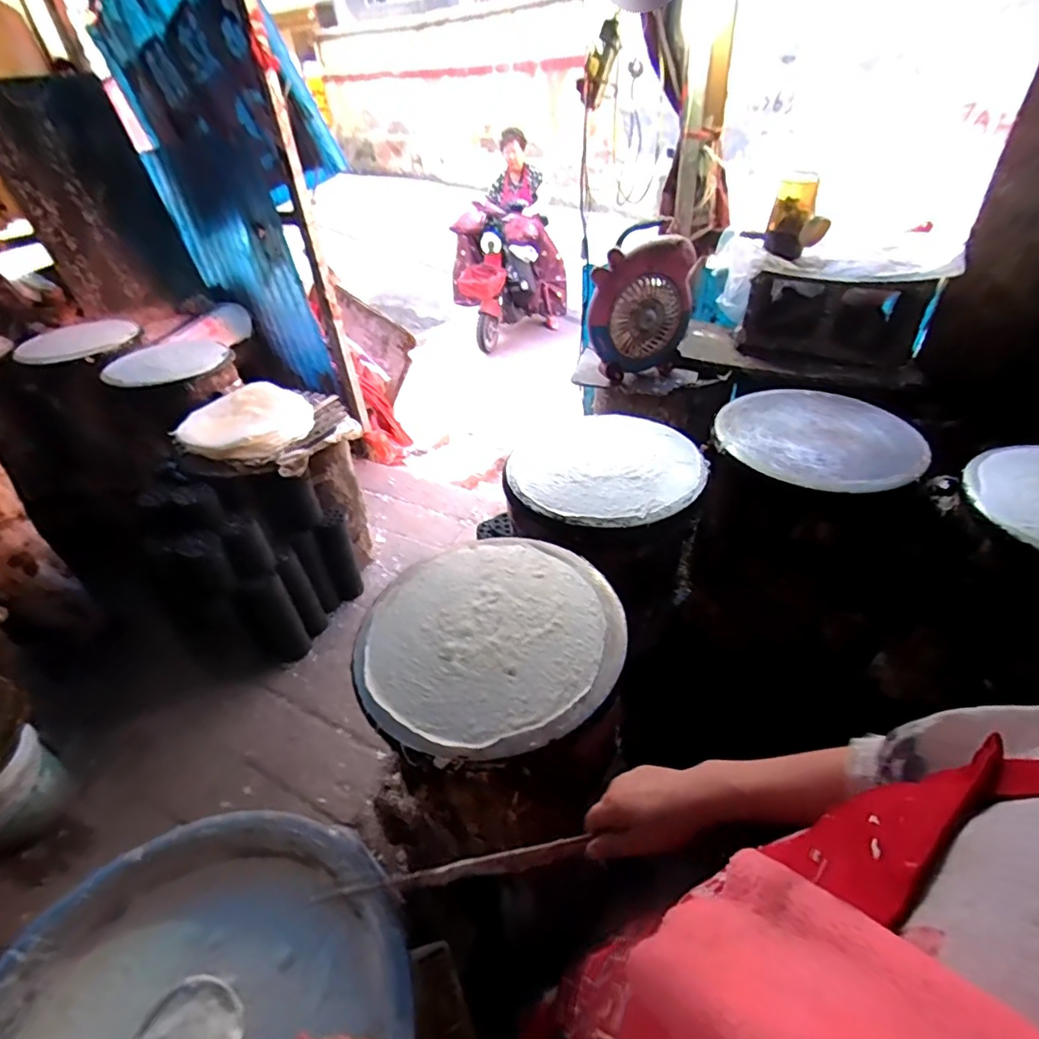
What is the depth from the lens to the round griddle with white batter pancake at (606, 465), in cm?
105.7
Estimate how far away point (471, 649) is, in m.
0.756
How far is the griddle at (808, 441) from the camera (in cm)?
110.7
